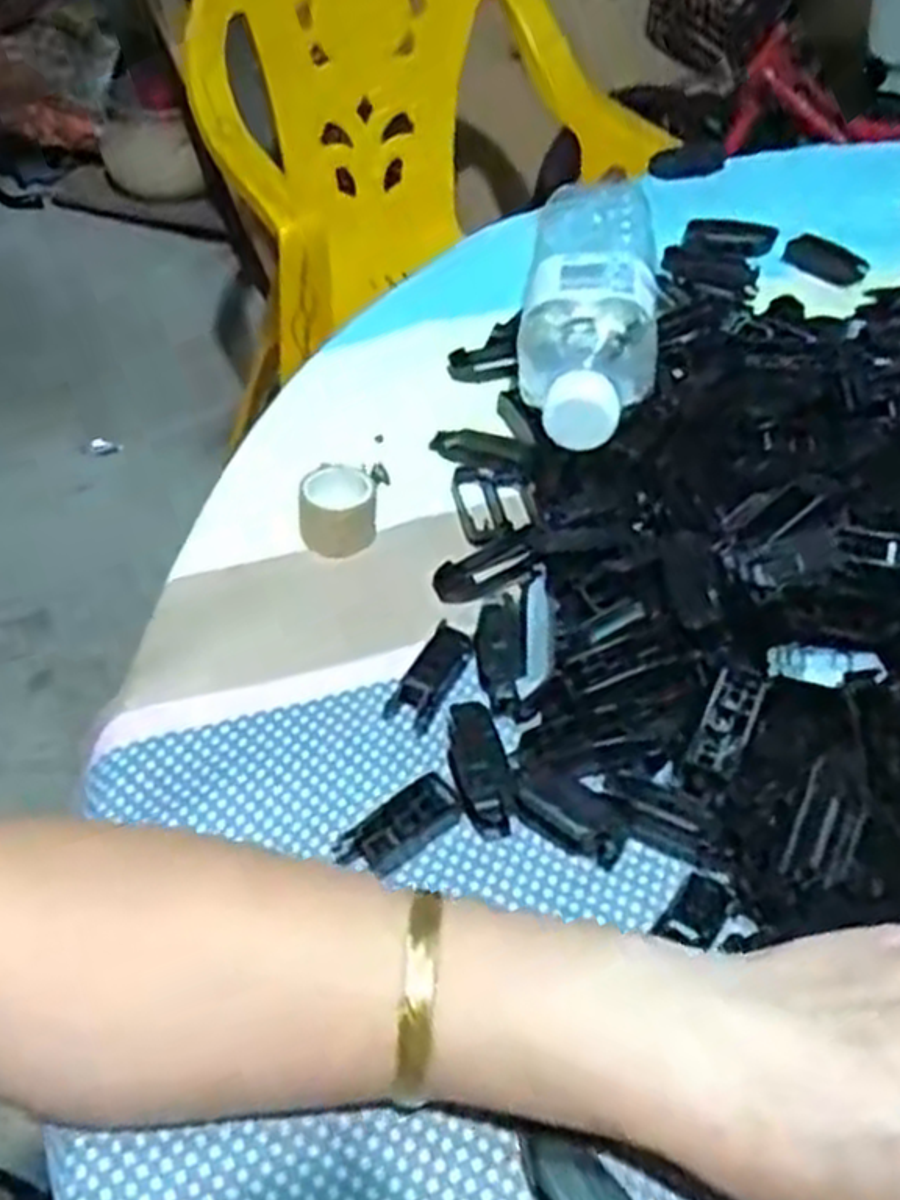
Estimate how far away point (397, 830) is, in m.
0.385
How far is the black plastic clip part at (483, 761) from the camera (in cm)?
40.3
